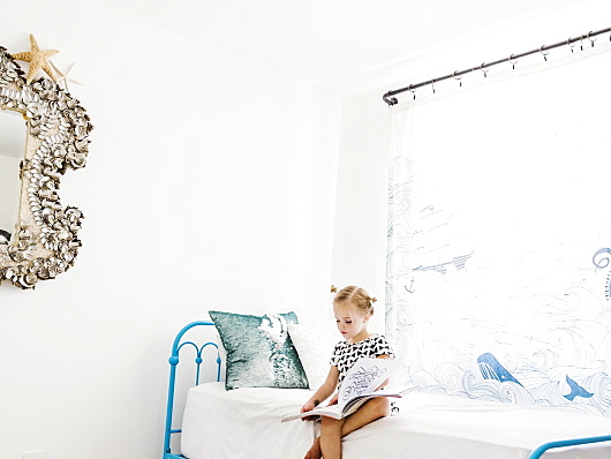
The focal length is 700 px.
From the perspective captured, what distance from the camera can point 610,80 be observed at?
2.93 meters

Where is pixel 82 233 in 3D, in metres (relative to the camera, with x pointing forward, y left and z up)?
(3.36, 1.04, -0.02)

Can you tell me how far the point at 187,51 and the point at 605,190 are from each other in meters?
2.26

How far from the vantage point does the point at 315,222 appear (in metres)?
4.30

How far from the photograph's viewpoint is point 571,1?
120 inches

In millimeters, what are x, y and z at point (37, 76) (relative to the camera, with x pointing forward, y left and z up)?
(3264, 1196, 682)

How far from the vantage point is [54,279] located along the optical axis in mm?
3253

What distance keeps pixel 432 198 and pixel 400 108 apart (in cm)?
63

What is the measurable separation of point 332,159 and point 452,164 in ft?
3.55

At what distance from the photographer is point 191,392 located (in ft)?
11.0

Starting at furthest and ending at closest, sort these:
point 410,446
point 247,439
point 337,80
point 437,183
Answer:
point 337,80
point 437,183
point 247,439
point 410,446

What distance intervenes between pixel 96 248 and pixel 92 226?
0.10 m

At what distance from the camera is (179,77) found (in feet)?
12.4

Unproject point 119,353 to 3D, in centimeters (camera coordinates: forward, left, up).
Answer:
(343, 89, -60)

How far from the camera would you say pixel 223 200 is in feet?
12.8

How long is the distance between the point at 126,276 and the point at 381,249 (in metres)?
1.39

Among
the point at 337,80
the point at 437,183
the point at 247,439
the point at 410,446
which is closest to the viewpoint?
the point at 410,446

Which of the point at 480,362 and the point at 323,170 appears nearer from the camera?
the point at 480,362

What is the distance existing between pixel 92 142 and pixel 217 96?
80cm

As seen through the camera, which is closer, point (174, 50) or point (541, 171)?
point (541, 171)

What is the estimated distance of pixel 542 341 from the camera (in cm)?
294

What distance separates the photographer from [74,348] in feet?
10.8
